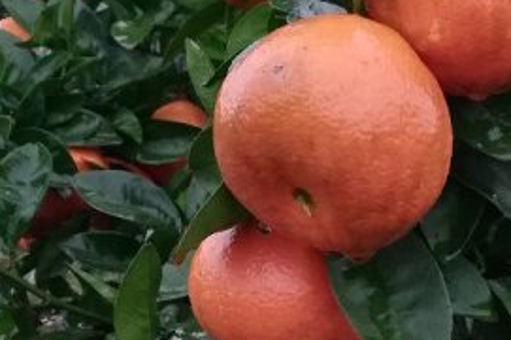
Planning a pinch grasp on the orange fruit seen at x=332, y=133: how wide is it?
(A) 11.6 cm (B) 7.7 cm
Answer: (B) 7.7 cm
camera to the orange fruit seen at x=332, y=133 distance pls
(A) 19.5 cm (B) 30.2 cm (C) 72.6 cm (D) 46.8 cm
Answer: (D) 46.8 cm
